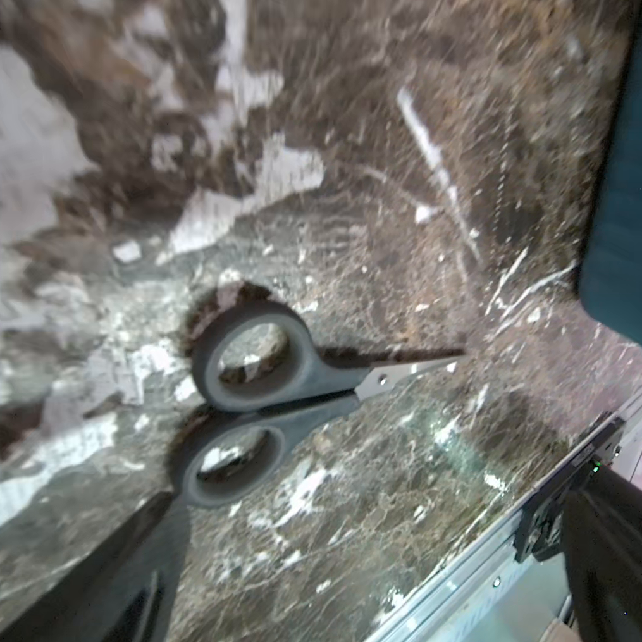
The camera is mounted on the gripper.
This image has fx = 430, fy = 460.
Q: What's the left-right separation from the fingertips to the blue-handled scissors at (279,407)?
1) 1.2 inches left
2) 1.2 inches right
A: 1
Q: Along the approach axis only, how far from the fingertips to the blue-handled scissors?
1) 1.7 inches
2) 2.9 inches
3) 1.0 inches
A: 1
